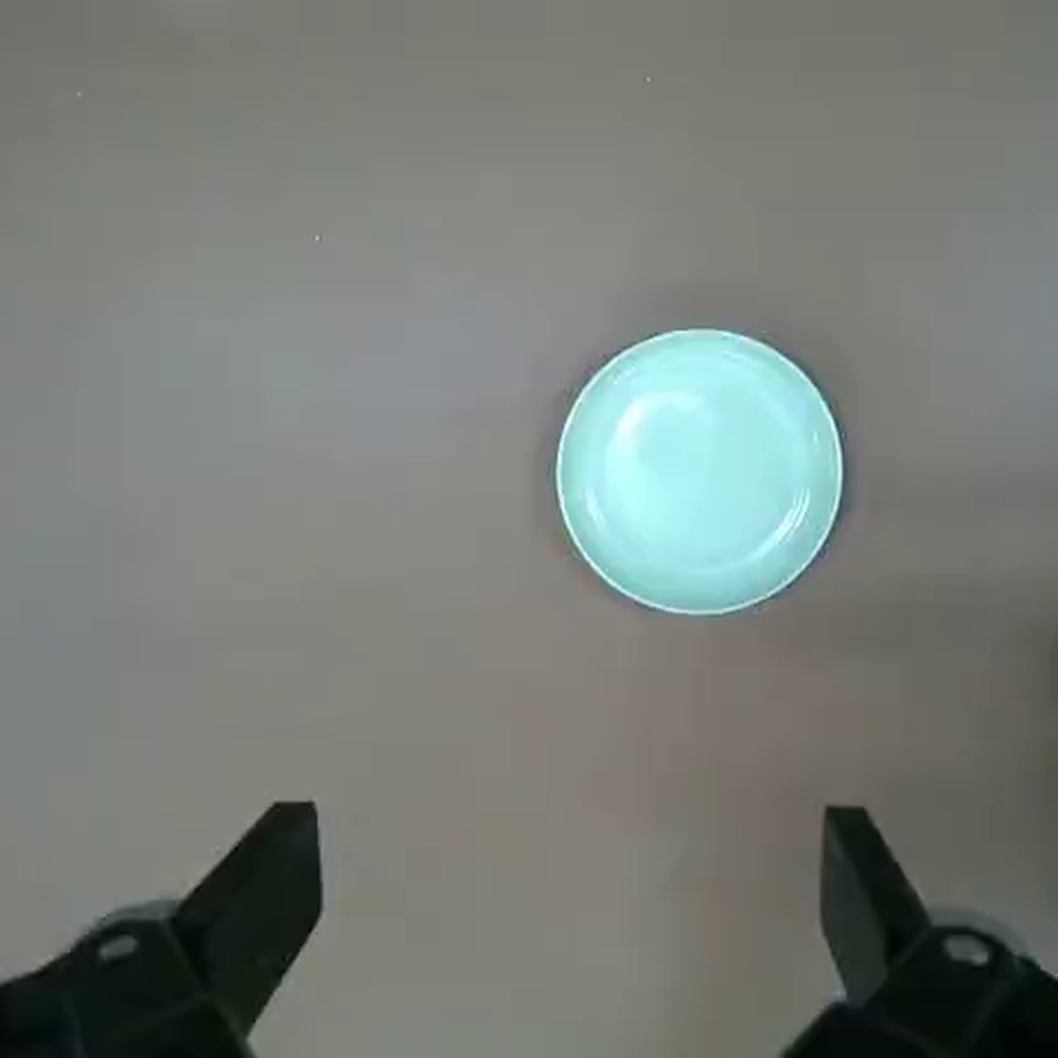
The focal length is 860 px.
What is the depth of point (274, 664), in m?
0.663
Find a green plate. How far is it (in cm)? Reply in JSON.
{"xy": [697, 450], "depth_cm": 61.0}
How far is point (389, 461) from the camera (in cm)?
63.4
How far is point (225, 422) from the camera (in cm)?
63.8
